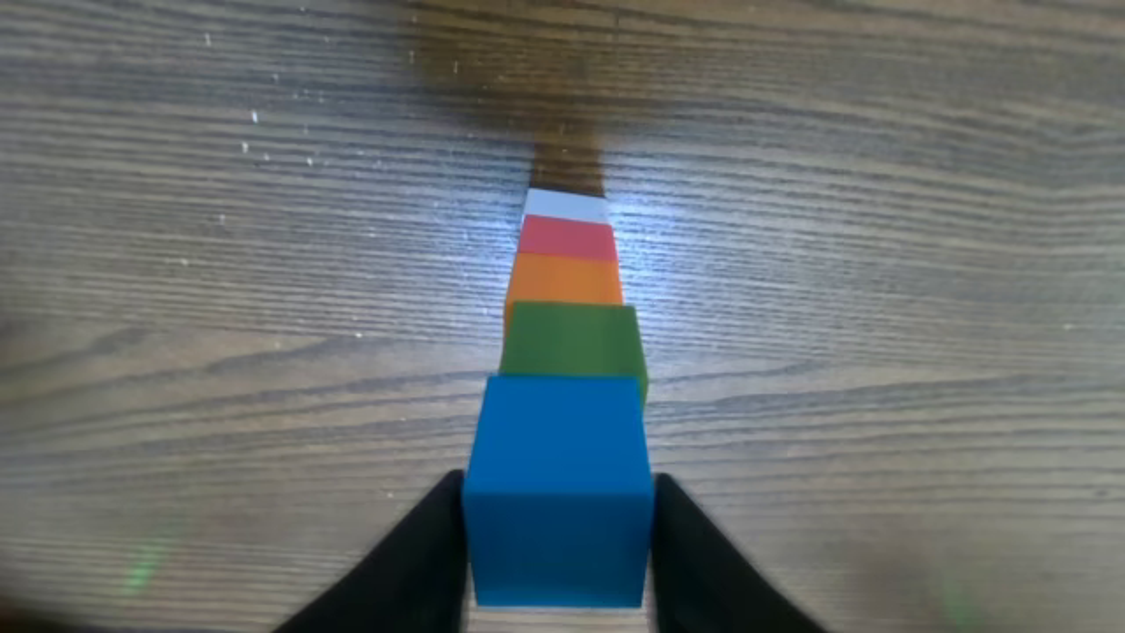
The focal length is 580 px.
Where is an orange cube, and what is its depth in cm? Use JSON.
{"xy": [552, 278], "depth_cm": 13.0}
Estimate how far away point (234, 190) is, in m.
0.189
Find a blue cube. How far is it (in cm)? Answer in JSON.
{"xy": [556, 494], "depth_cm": 7.7}
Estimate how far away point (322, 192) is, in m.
0.189
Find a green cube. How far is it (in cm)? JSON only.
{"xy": [572, 340], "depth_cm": 10.6}
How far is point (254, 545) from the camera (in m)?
0.272
